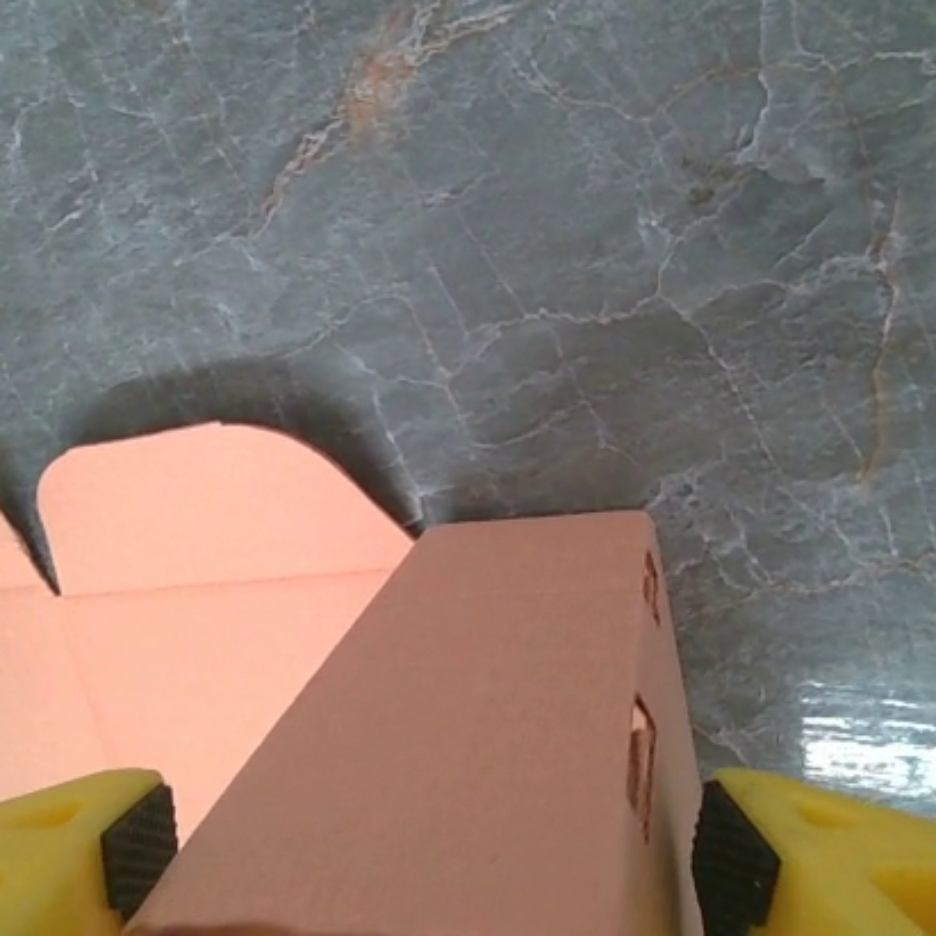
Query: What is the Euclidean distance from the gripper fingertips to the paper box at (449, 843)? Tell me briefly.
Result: About 1.8 centimeters from the paper box at (449, 843).
